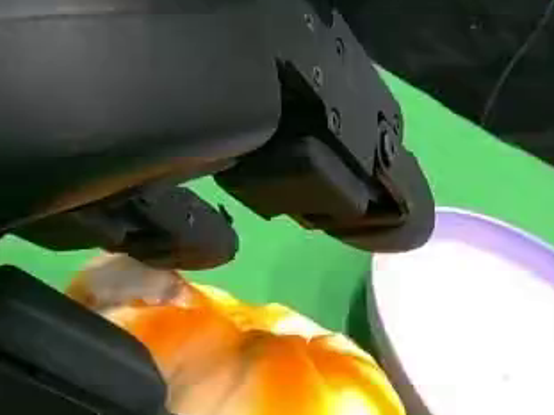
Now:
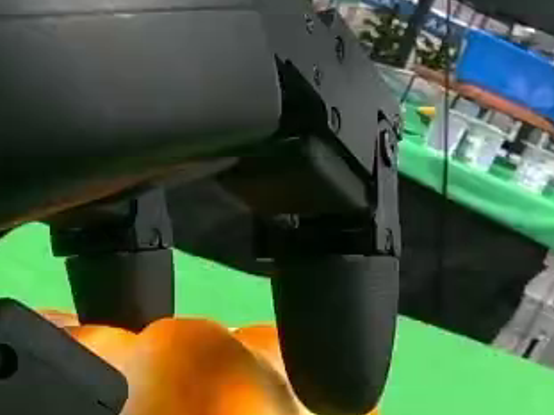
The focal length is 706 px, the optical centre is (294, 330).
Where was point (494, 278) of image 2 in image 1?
out of view
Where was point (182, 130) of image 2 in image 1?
on the gripper
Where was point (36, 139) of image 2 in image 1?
on the gripper
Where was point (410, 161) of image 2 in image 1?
out of view
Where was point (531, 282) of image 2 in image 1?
out of view
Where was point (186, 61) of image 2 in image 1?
moved
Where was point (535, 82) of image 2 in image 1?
out of view
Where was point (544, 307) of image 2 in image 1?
out of view
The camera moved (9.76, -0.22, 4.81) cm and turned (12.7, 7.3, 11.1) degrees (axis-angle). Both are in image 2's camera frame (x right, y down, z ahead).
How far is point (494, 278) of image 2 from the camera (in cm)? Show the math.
In image 1: out of view, so can't triangulate
Depth ≈ 102.6 cm
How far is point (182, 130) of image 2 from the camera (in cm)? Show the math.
In image 1: it moves with the camera, so can't triangulate
Depth ≈ 7.7 cm
